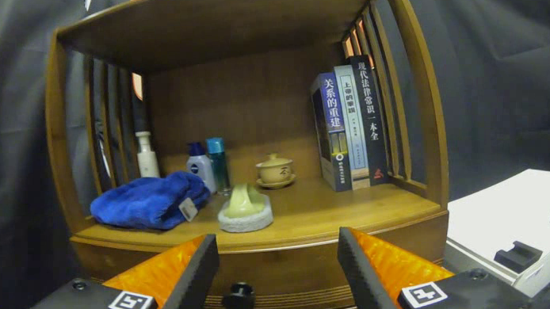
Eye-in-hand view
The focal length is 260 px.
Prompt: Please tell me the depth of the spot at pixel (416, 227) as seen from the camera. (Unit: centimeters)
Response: 29.1cm, roughly.

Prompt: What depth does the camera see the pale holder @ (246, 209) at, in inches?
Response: Somewhere near 13.8in.

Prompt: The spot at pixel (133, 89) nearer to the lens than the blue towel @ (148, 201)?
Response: No

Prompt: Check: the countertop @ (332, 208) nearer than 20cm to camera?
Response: No

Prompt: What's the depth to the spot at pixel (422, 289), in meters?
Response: The spot at pixel (422, 289) sits about 0.068m away.

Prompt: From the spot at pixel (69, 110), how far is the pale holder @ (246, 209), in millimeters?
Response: It comes to 1129mm.

